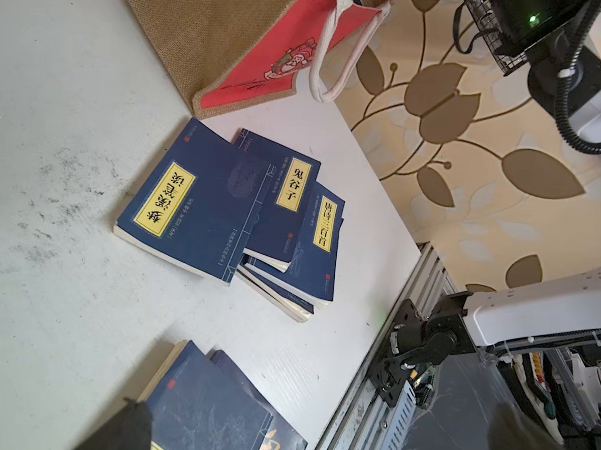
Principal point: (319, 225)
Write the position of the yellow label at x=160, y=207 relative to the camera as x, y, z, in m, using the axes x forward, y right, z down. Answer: (0.371, -0.174, -0.021)
